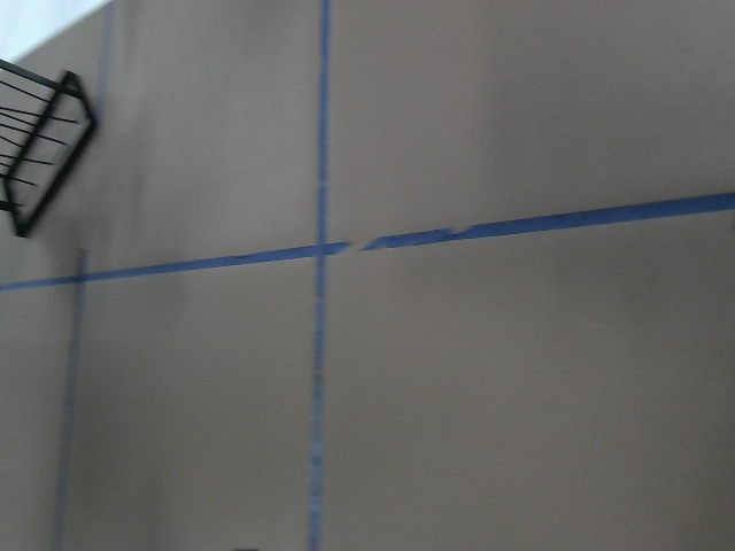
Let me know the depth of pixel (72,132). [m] Approximately 0.759 m.
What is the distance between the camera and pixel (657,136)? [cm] Approximately 32.4 cm.
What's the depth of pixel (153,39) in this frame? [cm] Approximately 67.1 cm.
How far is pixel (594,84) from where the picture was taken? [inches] Approximately 13.8 in.
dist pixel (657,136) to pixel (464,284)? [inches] Approximately 6.0 in.
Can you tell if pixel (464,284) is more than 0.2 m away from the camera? Yes.
